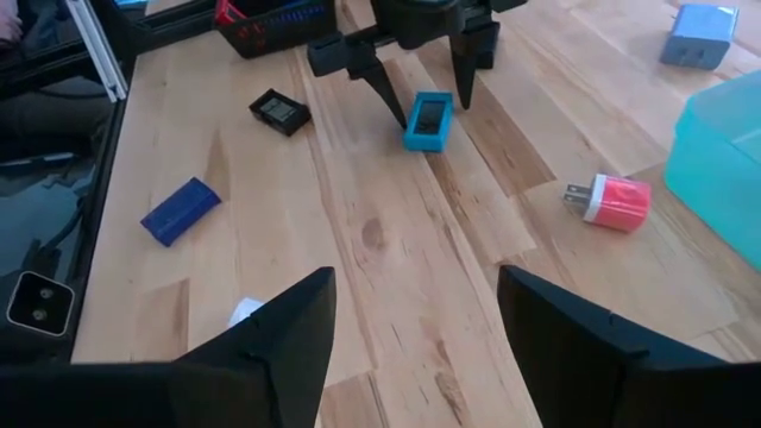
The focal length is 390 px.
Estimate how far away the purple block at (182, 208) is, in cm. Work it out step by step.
Real size ≈ 6.2 cm
Edges: (153, 235), (208, 186)
Size in pixels = √((208 - 153)² + (235 - 186)²) = 74 px
Depth = focal length · real size / size in pixels = 390 · 6.2 / 74 = 32.7 cm
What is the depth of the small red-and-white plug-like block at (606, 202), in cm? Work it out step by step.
Real size ≈ 3.3 cm
Edges: (602, 225), (612, 177)
Size in pixels = √((612 - 602)² + (225 - 177)²) = 49 px
Depth = focal length · real size / size in pixels = 390 · 3.3 / 49 = 26.3 cm
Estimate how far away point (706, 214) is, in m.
0.259
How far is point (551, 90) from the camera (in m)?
0.365
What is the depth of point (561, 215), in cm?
28.7
